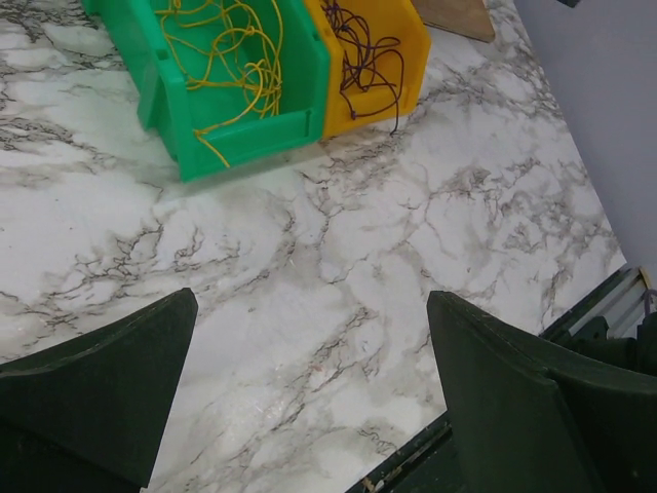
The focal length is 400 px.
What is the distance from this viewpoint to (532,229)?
538 mm

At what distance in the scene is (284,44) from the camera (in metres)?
0.31

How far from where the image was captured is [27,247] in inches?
8.94

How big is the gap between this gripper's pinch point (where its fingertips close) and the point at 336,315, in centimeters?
18.5

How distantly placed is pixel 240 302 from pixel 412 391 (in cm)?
17.3

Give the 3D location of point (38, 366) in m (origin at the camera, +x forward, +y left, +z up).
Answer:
(0.077, 0.057, -0.022)

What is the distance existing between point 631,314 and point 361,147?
54.9 cm

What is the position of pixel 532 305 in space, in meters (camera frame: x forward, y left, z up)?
(0.490, -0.246, -0.066)

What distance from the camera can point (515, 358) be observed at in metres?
0.09

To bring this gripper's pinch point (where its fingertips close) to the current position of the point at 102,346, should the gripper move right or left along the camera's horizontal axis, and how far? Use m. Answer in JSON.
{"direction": "left", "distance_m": 0.045}

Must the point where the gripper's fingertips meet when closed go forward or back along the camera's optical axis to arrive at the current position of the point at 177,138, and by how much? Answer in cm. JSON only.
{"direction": "forward", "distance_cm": 9.2}

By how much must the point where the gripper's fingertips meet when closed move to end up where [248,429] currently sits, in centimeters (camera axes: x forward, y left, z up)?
(11.8, 4.9, -10.0)

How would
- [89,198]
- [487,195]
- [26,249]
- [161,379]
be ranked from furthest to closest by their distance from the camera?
[487,195]
[89,198]
[26,249]
[161,379]

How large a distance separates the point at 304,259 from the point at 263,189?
2.57 inches

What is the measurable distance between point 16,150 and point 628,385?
0.30 m

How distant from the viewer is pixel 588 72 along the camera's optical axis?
2.220 feet

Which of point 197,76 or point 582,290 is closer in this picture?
point 197,76

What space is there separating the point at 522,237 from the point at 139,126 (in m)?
0.46

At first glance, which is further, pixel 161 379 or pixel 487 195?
pixel 487 195

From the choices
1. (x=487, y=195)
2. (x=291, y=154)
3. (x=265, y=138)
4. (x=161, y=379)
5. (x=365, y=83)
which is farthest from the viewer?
(x=487, y=195)

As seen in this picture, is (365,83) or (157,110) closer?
(157,110)

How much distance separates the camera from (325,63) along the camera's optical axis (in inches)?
11.30

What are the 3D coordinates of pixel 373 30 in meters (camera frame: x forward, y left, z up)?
(0.379, -0.040, 0.210)

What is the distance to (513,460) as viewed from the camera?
8.3 cm

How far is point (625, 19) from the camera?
2.045 feet

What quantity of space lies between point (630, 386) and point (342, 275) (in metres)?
0.28

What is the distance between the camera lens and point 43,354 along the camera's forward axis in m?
0.09
